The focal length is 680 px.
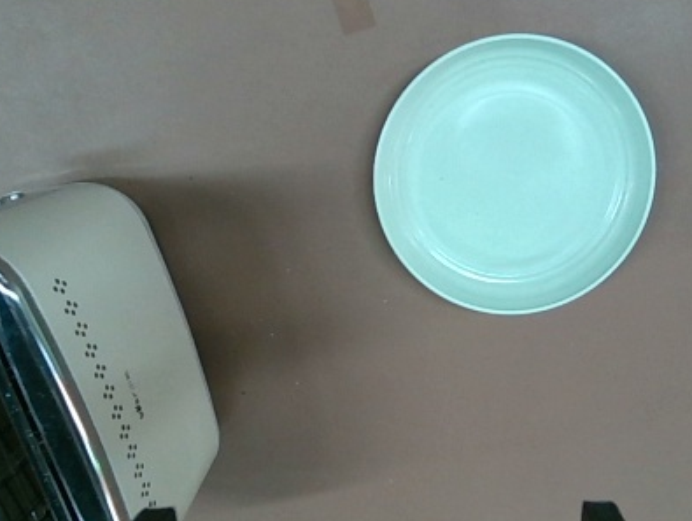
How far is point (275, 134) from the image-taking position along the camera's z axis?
502mm

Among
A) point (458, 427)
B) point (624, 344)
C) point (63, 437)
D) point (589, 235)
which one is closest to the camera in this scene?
point (63, 437)

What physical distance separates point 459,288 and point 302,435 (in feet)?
0.610

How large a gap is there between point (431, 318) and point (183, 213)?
0.205m

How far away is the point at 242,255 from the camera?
0.530 meters

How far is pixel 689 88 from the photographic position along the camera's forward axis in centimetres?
46.2

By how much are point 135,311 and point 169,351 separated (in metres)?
0.046

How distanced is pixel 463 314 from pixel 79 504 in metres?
0.290

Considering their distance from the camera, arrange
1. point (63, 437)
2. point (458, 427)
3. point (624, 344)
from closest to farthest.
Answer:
point (63, 437) → point (624, 344) → point (458, 427)

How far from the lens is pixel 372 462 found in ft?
1.879

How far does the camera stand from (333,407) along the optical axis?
1.841 feet

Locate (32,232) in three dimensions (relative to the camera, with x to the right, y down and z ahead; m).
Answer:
(-0.171, -0.015, 0.396)

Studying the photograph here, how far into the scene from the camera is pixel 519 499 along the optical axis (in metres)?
0.571

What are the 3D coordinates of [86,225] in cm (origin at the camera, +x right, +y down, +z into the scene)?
(-15.9, -2.2, 44.0)

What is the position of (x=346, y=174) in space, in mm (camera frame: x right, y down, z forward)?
(1, -63, 505)

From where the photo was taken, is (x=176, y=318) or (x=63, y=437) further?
(x=176, y=318)

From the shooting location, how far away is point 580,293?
49.0cm

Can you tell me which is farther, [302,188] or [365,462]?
[365,462]

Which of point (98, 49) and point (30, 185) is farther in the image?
point (30, 185)

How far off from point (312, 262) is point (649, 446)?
0.320 m

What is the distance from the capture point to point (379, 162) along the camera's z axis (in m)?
0.483

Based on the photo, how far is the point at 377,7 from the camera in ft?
1.542

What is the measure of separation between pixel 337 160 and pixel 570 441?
30.0 cm
